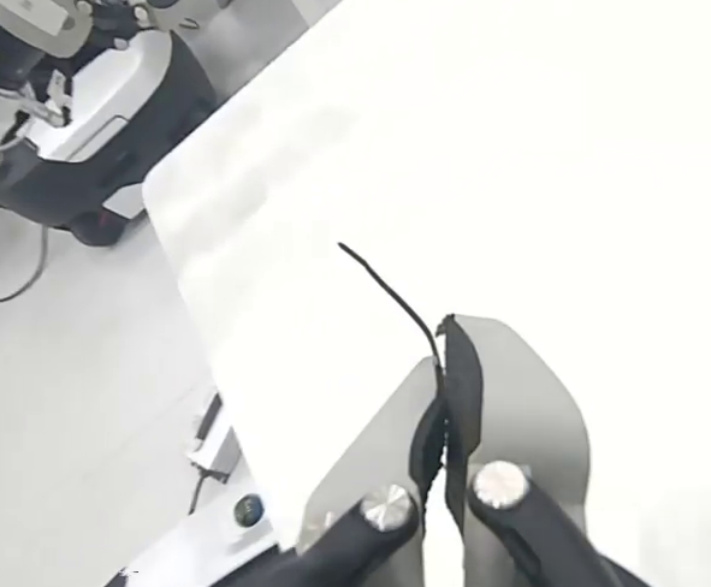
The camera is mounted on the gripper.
**How long would a straight line from point 244,40 to point 481,503 be?
(a) 202.5 cm (b) 866.2 cm (c) 1791.3 cm (d) 418.8 cm**
(a)

**Estimate the real-world distance between point 270,310 and point 87,526.
(a) 109.1 cm (b) 177.0 cm**
(a)

**What is the distance between the camera and point 87,526?
(a) 31.5 cm (b) 132.0 cm (c) 50.7 cm (d) 81.8 cm**
(b)

**For this photo, is point 270,310 or point 23,291 closer to the camera?
(a) point 23,291 (b) point 270,310**
(b)

